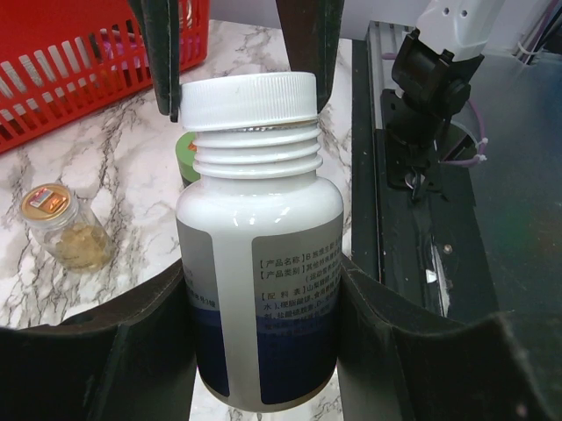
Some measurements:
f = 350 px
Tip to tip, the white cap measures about 35 mm.
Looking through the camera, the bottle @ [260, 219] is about 83 mm away.
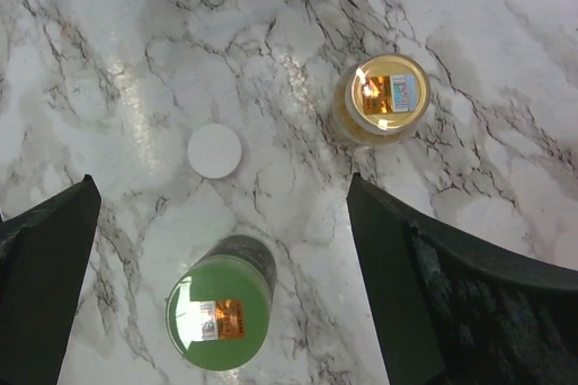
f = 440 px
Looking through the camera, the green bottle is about 207 mm away.
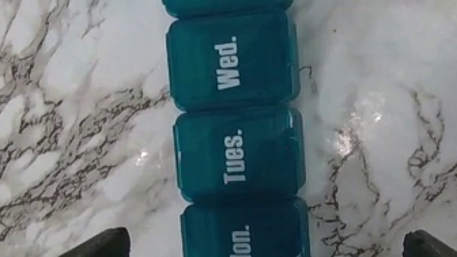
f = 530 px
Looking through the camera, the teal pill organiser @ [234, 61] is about 161 mm away.
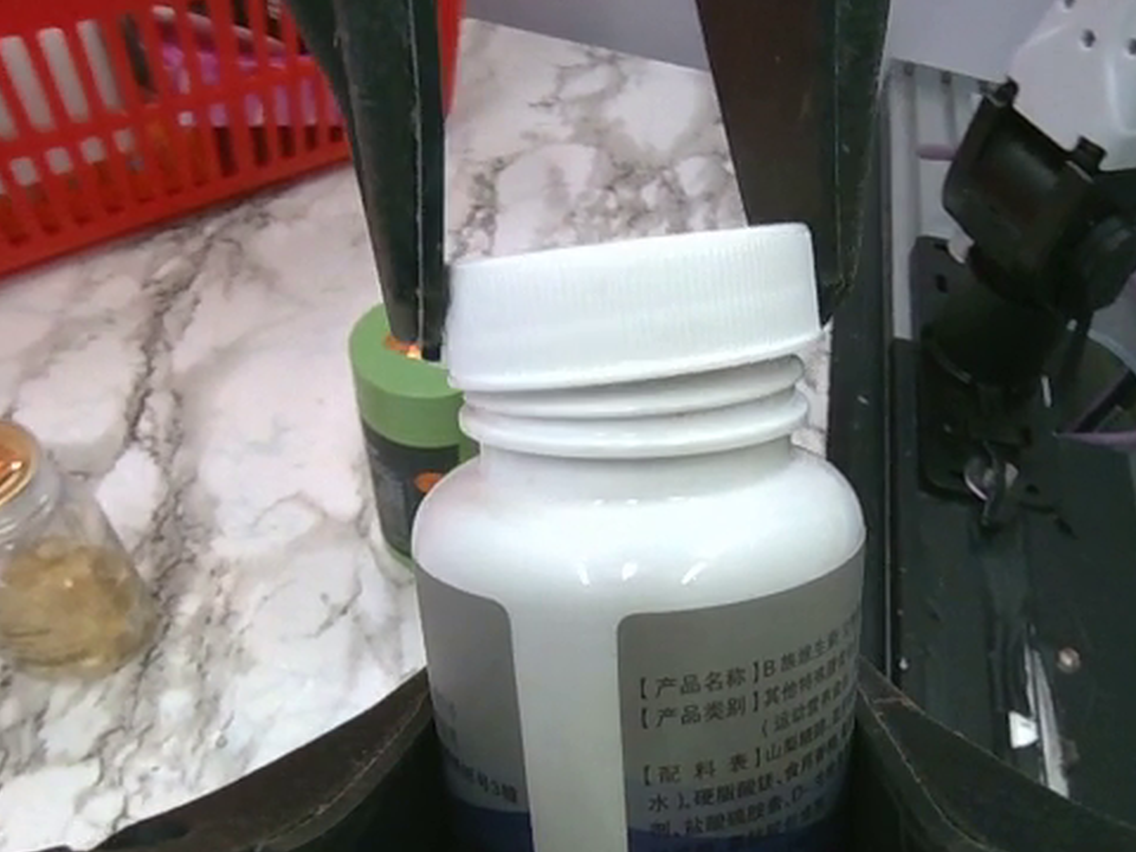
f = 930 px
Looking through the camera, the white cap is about 81 mm away.
